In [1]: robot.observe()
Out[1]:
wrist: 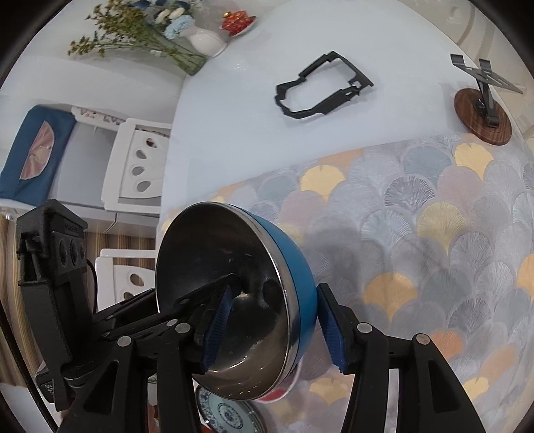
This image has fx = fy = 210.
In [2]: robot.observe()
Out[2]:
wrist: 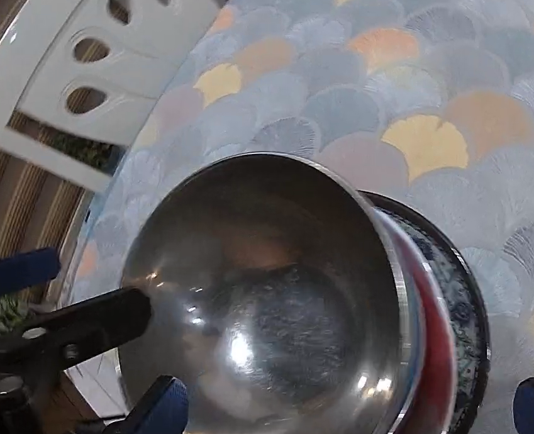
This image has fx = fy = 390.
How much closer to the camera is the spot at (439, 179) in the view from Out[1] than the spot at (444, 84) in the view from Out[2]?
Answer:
6.7 centimetres
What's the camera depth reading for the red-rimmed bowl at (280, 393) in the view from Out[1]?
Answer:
24.1 centimetres
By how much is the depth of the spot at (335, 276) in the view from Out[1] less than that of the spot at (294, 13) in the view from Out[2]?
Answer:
9.2 centimetres
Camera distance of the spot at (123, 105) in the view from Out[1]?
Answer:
58.6 centimetres
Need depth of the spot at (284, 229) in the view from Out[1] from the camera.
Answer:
27.0 centimetres
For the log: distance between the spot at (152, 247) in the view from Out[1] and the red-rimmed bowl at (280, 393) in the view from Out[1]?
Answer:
166.8 centimetres
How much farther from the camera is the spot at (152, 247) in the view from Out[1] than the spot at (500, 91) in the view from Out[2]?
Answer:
136.5 centimetres
